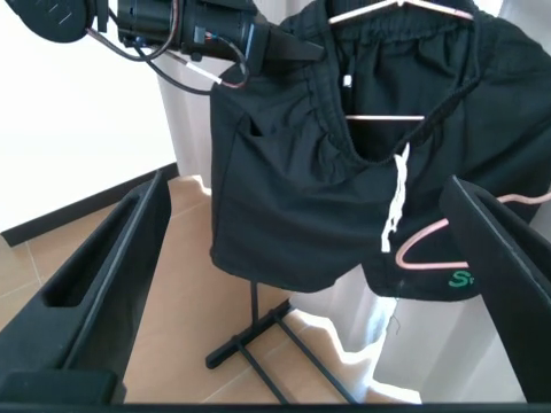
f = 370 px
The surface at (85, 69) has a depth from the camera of 1.41 metres.
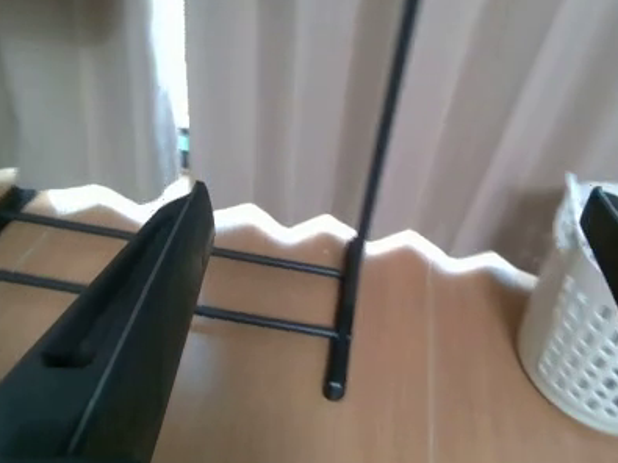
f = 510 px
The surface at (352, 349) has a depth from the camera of 0.96 metres.
